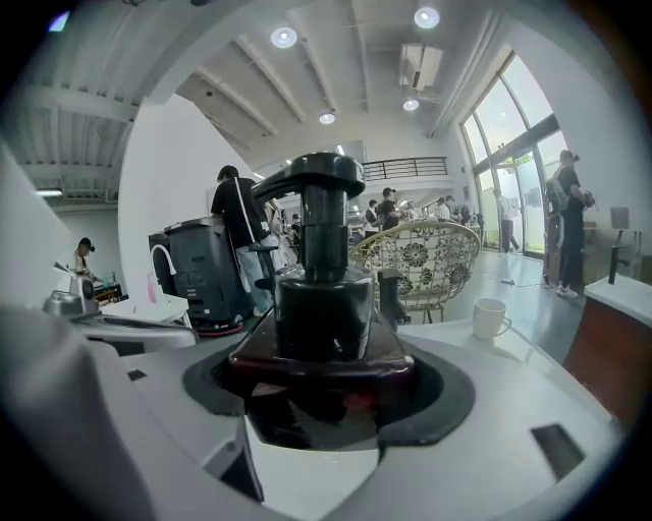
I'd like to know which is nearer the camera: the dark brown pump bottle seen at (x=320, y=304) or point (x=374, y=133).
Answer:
the dark brown pump bottle seen at (x=320, y=304)
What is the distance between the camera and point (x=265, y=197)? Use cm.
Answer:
8.7 centimeters
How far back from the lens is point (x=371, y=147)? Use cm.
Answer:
478.1 centimeters
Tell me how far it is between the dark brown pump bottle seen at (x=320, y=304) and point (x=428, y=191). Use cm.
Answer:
638.2 centimeters
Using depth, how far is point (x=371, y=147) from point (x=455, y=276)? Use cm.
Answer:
617.2 centimeters
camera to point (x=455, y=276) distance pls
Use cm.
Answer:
41.6 centimeters
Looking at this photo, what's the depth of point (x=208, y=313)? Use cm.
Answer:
109.8 centimeters
